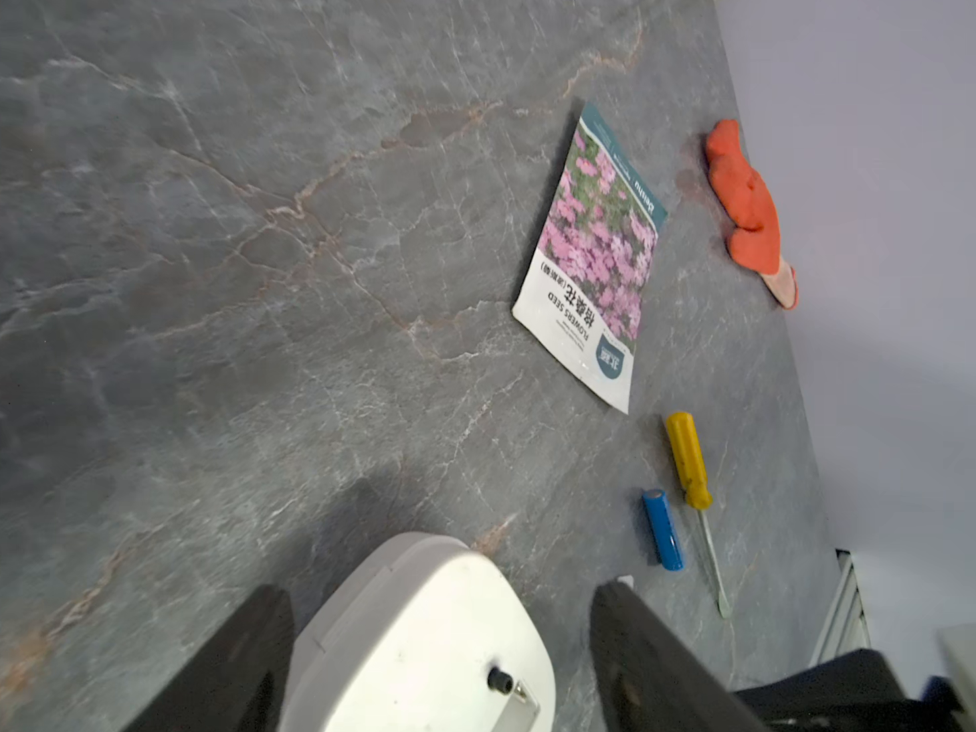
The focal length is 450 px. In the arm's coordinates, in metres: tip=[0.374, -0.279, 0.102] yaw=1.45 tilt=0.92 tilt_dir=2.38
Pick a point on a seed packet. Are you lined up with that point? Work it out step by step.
Seed packet: pixel (578, 302)
Spot straight below the gripper: (291, 547)
Error right in the picture: about 0.161 m
Error up in the picture: about 0.114 m
Picture right, in the arm's axes = (cos(yaw), sin(yaw)) = (cos(1.45), sin(1.45)) = (0.121, 0.993)
Picture up, in the arm's axes = (-sin(yaw), cos(yaw)) = (-0.993, 0.121)
Move = error right * picture right + error up * picture up = 0.161 * (0.121, 0.993) + 0.114 * (-0.993, 0.121) = (-0.094, 0.174) m
Goal = tip + move = (0.374, -0.279) + (-0.094, 0.174) = (0.280, -0.105) m
Distance to move = sqrt((-0.094)^2 + 0.174^2) = 0.198 m
Lined up (within 0.02 m)? 0.198 >= 0.02, so no
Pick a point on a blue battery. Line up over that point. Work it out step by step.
Blue battery: pixel (654, 497)
Spot straight below the gripper: (291, 547)
Error right in the picture: about 0.234 m
Error up in the picture: about 0.005 m
Picture right, in the arm's axes = (cos(yaw), sin(yaw)) = (cos(1.45), sin(1.45)) = (0.121, 0.993)
Picture up, in the arm's axes = (-sin(yaw), cos(yaw)) = (-0.993, 0.121)
Move = error right * picture right + error up * picture up = 0.234 * (0.121, 0.993) + 0.005 * (-0.993, 0.121) = (0.023, 0.233) m
Goal = tip + move = (0.374, -0.279) + (0.023, 0.233) = (0.397, -0.046) m
Distance to move = sqrt(0.023^2 + 0.233^2) = 0.234 m
Lined up already (within 0.02 m)? 0.234 >= 0.02, so no
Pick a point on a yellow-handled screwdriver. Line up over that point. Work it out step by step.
Yellow-handled screwdriver: pixel (681, 430)
Spot straight below the gripper: (291, 547)
Error right in the picture: about 0.269 m
Error up in the picture: about 0.047 m
Picture right, in the arm's axes = (cos(yaw), sin(yaw)) = (cos(1.45), sin(1.45)) = (0.121, 0.993)
Picture up, in the arm's axes = (-sin(yaw), cos(yaw)) = (-0.993, 0.121)
Move = error right * picture right + error up * picture up = 0.269 * (0.121, 0.993) + 0.047 * (-0.993, 0.121) = (-0.014, 0.273) m
Goal = tip + move = (0.374, -0.279) + (-0.014, 0.273) = (0.360, -0.006) m
Distance to move = sqrt((-0.014)^2 + 0.273^2) = 0.273 m
Lined up already (within 0.02 m)? 0.273 >= 0.02, so no
